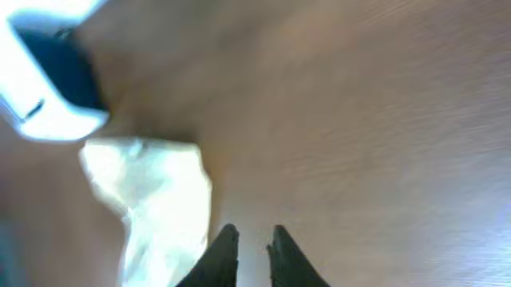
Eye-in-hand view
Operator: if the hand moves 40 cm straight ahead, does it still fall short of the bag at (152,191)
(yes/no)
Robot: no
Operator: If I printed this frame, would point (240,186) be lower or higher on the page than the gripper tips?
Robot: higher
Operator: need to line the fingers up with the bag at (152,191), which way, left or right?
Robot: left
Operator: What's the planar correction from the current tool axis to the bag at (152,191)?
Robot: 12.0 cm to the left, 10.8 cm down
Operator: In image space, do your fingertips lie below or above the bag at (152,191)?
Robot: below
